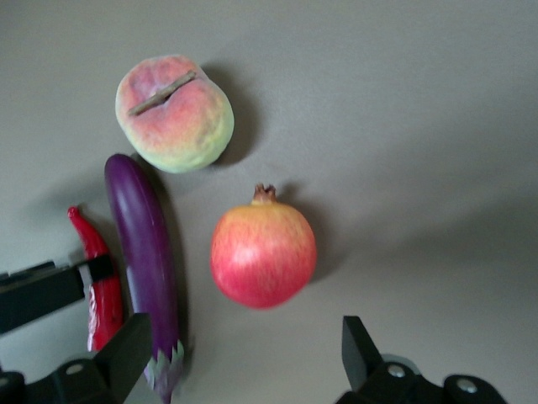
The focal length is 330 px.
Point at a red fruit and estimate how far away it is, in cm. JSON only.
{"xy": [262, 253], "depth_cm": 20.4}
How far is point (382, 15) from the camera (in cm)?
22.5
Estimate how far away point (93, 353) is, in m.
0.296
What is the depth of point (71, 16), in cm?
28.9
